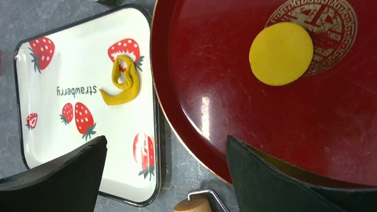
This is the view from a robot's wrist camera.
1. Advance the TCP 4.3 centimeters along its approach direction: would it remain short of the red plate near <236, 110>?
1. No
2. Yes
2.
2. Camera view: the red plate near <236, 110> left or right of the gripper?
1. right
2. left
1.
